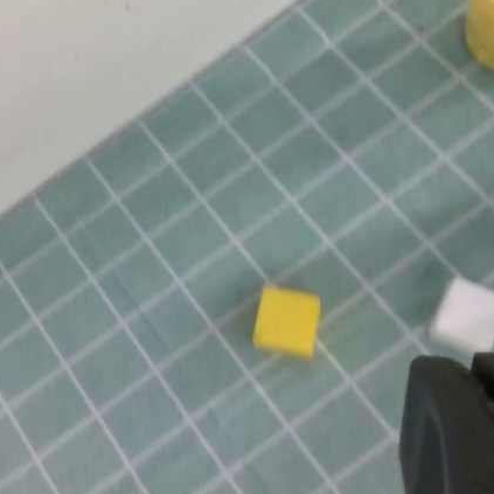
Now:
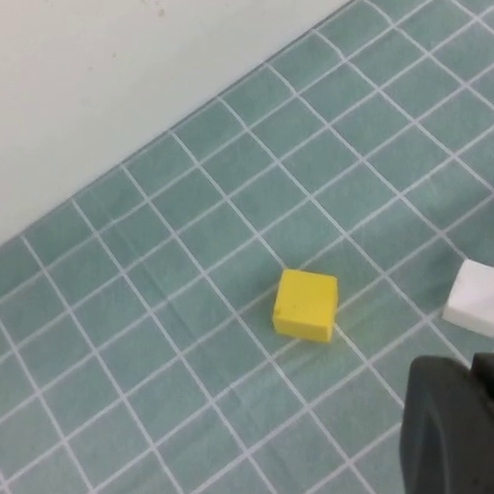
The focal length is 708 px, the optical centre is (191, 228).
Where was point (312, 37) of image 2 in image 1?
[294, 17]
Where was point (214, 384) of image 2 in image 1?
[191, 402]
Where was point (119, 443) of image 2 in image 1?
[93, 464]
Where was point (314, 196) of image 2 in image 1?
[296, 199]
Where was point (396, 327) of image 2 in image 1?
[380, 344]
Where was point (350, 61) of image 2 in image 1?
[336, 46]
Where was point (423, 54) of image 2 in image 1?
[414, 39]
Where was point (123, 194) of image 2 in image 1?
[89, 192]
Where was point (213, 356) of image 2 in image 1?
[189, 372]
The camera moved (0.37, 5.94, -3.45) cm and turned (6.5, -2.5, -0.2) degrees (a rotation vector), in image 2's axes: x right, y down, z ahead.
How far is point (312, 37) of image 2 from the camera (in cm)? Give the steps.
In image 1: (294, 17)
Lens distortion: small
With the camera's turn undone = (294, 17) rotated by (-6.5, 2.5, 0.2) degrees = (323, 101)
Shift in y = 101 − 37 = 64 px
Pixels from centre = 101 − 228 = -127 px
Depth = (focal length × move down − pixels from centre × move ahead) / shift = (708 × 5.94 − (-127) × (-3.45)) / 64 = (4205.52 − 438.15) / 64 = 3767.37 / 64 = 58.9 cm
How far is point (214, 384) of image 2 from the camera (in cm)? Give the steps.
In image 1: (191, 402)
Lens distortion: small
With the camera's turn undone = (191, 402) rotated by (-6.5, 2.5, 0.2) degrees = (222, 490)
Shift in y = 490 − 384 = 106 px
Pixels from centre = 490 − 228 = 262 px
Depth = (focal length × move down − pixels from centre × move ahead) / shift = (708 × 5.94 − 262 × (-3.45)) / 106 = (4205.52 − (-903.9)) / 106 = 5109.42 / 106 = 48.2 cm
